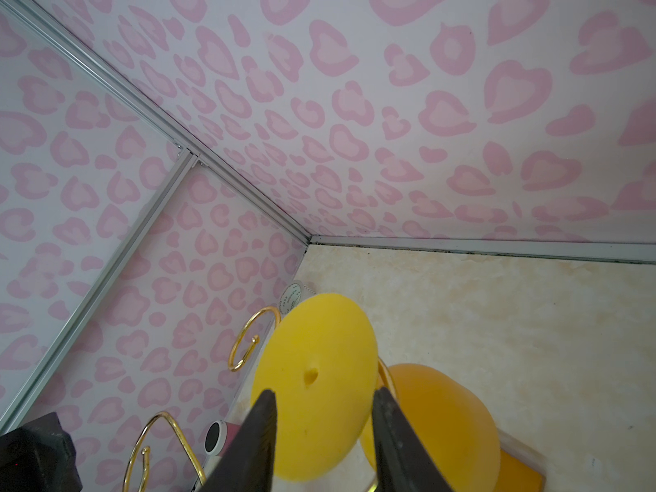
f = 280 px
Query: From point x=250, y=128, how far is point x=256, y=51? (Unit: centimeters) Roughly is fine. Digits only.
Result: 17
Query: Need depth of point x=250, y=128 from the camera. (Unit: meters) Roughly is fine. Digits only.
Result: 0.54
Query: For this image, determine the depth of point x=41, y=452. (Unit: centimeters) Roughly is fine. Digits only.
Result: 20
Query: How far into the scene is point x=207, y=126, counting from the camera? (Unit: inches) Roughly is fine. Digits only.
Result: 24
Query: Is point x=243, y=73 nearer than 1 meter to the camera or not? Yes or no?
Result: yes
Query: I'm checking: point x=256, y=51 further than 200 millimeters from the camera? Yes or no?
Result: yes
